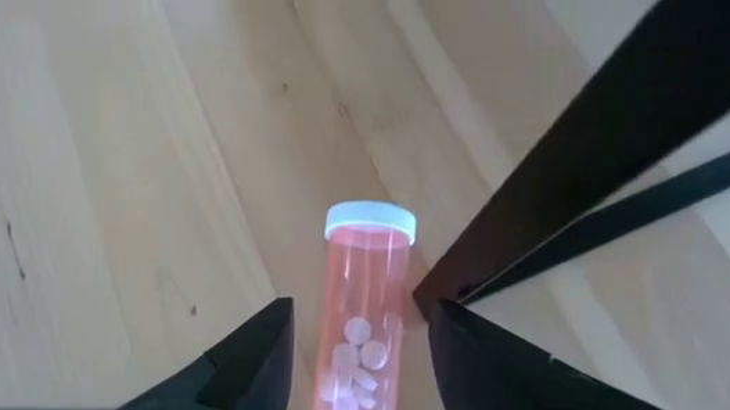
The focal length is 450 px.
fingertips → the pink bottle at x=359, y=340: 1.5 cm
